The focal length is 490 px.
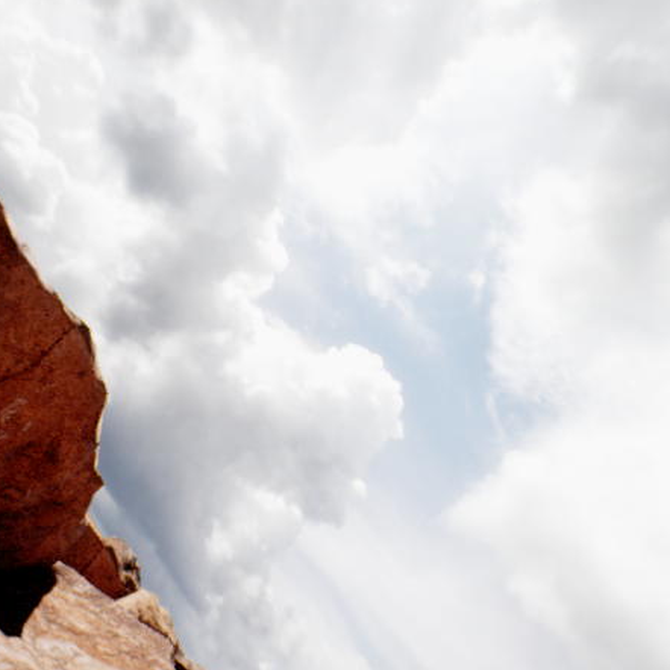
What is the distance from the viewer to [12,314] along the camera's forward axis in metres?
15.1

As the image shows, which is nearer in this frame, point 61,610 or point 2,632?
point 2,632

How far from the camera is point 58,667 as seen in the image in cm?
2093

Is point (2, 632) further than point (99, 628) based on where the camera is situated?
No

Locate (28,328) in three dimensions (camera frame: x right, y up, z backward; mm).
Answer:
(-10379, 292, -15905)

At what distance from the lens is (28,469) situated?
835 inches

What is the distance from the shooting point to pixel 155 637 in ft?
96.9

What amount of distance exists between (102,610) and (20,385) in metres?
18.7

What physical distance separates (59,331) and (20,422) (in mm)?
4220

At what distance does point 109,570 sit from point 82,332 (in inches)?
1296

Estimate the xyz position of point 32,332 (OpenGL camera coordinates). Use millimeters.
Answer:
(-10375, 142, -16149)

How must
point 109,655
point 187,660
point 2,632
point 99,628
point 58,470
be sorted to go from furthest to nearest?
point 187,660, point 99,628, point 109,655, point 58,470, point 2,632

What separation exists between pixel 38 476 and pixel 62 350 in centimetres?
801

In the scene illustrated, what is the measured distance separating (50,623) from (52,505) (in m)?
5.55

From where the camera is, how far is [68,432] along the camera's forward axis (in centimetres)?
2100

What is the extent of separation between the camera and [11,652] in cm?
1659

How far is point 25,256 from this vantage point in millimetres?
14454

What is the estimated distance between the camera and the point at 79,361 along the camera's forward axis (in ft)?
61.2

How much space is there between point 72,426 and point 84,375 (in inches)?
122

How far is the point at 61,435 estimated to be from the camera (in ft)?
68.3

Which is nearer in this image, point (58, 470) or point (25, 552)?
point (58, 470)

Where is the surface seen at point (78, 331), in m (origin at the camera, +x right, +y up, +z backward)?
(-9.68, 0.21, -17.77)

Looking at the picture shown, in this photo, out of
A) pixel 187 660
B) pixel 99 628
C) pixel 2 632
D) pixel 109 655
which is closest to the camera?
pixel 2 632
